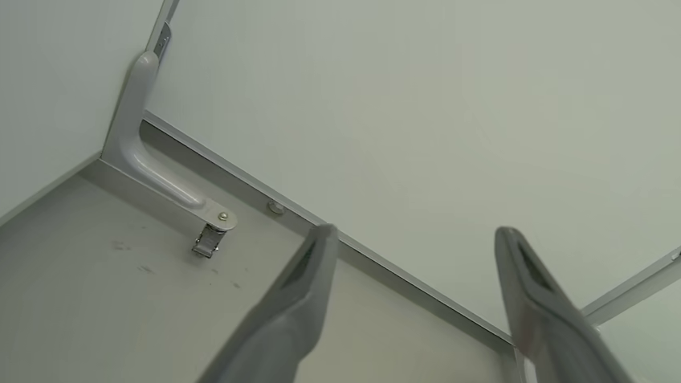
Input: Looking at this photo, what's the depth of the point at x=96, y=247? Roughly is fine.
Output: 60 cm.
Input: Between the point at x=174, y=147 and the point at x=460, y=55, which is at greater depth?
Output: The point at x=174, y=147.
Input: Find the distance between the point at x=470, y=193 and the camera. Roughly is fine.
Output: 68 cm.
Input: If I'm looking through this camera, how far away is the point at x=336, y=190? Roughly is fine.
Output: 73 cm.
